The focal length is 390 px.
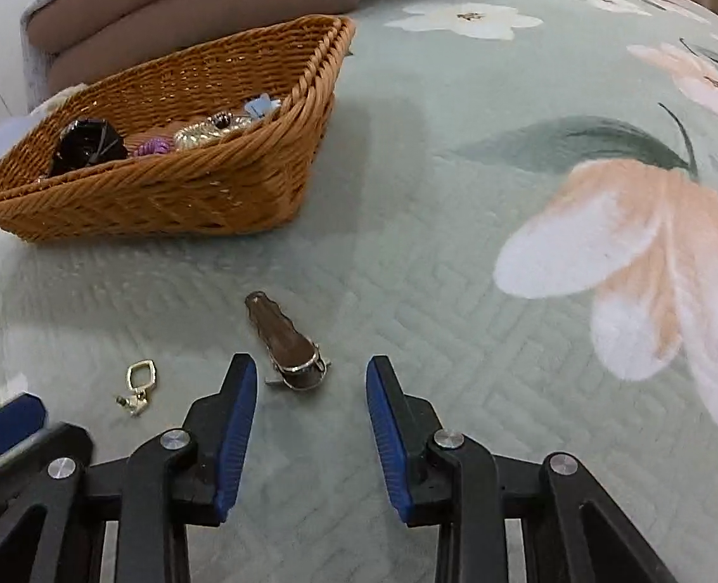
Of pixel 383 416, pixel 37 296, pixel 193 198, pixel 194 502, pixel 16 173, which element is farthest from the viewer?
pixel 16 173

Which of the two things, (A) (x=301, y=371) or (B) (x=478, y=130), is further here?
(B) (x=478, y=130)

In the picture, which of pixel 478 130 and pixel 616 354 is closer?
pixel 616 354

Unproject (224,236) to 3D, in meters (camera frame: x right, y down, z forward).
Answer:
(-0.068, -0.028, 0.187)

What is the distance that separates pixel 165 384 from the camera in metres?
0.139

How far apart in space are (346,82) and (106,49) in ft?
1.677

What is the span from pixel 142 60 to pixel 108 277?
1.766 feet

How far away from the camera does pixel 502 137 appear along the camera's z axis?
0.667 feet

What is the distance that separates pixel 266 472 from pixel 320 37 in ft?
0.844

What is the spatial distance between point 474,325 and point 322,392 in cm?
5.8

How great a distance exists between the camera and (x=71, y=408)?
0.135 meters

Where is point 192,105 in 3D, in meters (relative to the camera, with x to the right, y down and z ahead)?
(-0.132, -0.151, 0.268)

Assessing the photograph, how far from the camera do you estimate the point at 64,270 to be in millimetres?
195

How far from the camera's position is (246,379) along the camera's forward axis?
0.347 feet

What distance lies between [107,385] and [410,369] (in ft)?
0.420

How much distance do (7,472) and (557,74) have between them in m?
0.397

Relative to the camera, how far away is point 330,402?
4.99 inches

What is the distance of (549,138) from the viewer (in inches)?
7.77

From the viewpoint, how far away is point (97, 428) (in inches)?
5.08

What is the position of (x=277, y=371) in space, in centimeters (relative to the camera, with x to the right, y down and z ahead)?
(-2.9, 2.9, 13.6)

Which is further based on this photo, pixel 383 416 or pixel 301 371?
pixel 301 371

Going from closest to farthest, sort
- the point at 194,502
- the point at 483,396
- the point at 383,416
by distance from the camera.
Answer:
1. the point at 194,502
2. the point at 383,416
3. the point at 483,396

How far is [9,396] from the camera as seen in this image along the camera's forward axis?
0.142 metres
